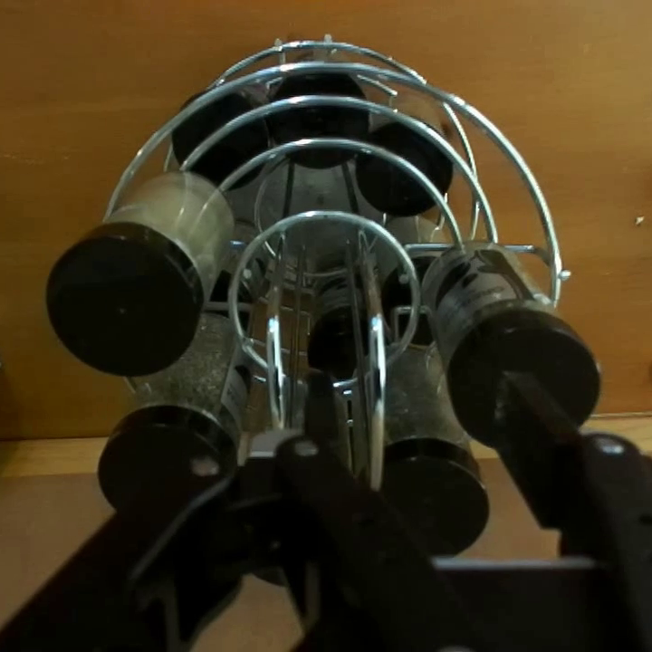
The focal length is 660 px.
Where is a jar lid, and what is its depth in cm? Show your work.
Position in the image: (124, 288)
Edge pixels: (78, 243), (175, 359)
Apparent span = sqrt((175 - 78)^2 + (359 - 243)^2) = 151 px
Physical span: about 4.2 cm
Depth = focal length * physical span / apparent span = 660 * 4.2 / 151 = 18.4 cm
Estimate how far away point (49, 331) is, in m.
0.434
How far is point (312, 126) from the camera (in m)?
0.248
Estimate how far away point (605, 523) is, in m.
0.094
